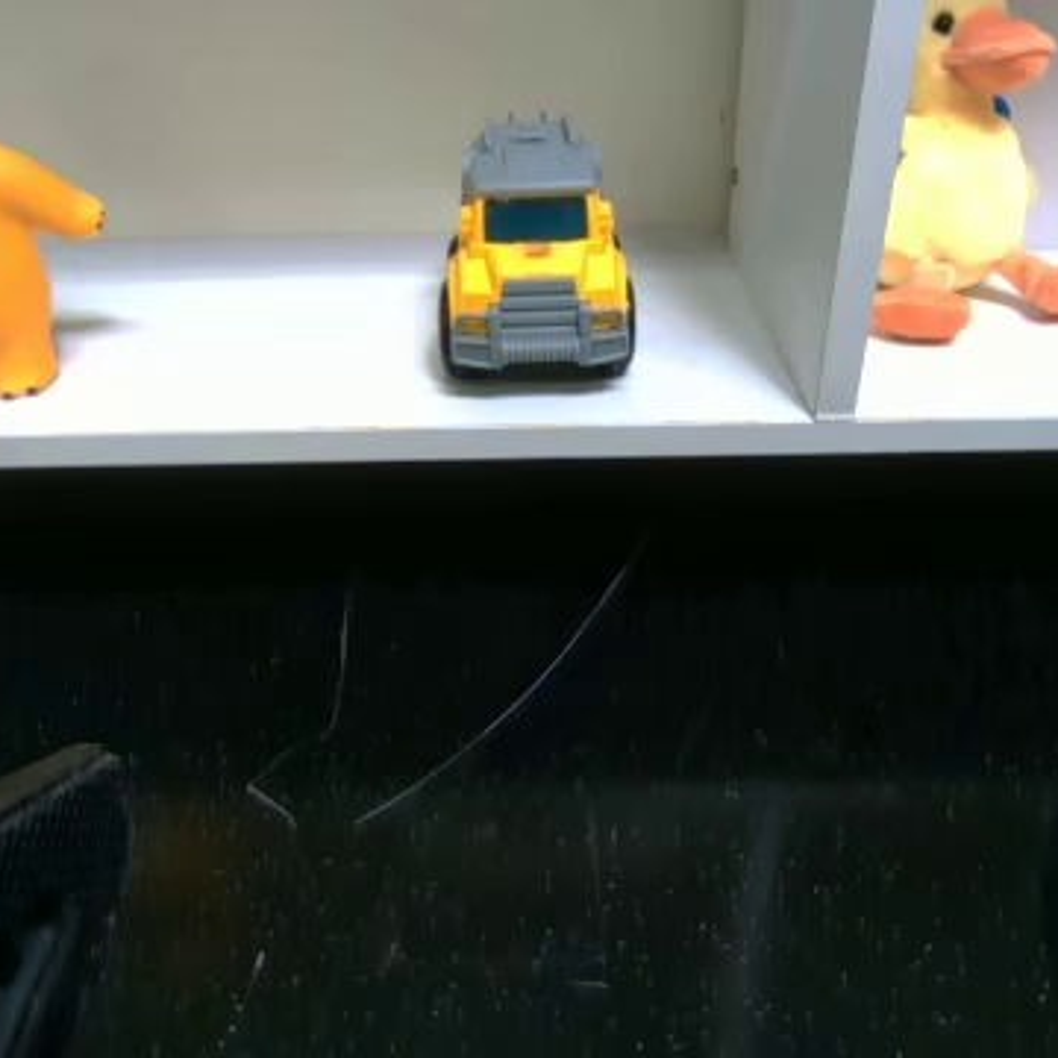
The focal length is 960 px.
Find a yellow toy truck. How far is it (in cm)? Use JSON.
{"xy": [539, 289], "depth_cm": 28.6}
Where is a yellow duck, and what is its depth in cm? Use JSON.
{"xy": [962, 195], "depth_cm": 33.8}
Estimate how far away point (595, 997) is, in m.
0.237
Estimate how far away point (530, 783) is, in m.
0.296
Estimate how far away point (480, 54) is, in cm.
40.8
